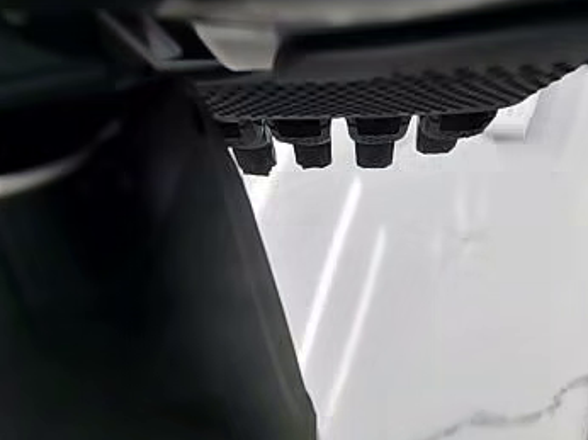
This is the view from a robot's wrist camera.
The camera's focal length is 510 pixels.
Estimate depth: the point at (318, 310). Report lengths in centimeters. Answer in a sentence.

The z-distance from the camera to the point at (318, 310) is 72.5 cm.

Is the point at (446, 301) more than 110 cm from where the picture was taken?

No.

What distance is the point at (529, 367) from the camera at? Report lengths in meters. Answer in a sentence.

Looking through the camera, the point at (529, 367) is about 0.592 m away.

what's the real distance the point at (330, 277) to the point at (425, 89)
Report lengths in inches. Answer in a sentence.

The point at (330, 277) and the point at (425, 89) are 26.7 in apart.

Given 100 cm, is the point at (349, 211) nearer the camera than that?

Yes.

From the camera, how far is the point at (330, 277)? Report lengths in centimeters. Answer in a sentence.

Along the camera's viewing axis, the point at (330, 277) is 74.1 cm out.

